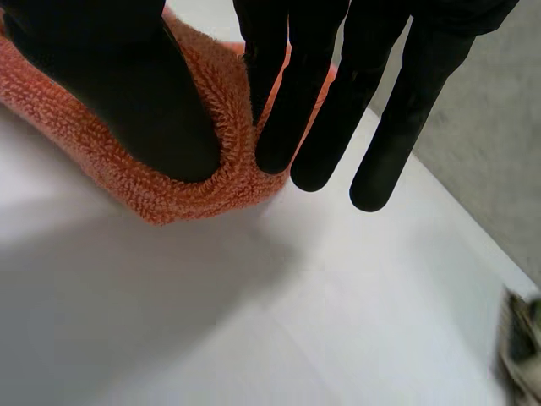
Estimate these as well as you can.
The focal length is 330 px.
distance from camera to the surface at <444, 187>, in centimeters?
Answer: 59.4 cm
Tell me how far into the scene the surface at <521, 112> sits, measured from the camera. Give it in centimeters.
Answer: 52.5 cm
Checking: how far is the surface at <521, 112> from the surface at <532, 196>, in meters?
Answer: 0.140 m
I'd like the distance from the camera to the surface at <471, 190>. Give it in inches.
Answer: 23.2 in
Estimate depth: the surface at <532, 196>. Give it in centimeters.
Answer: 54.4 cm
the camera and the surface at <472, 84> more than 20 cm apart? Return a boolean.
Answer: true
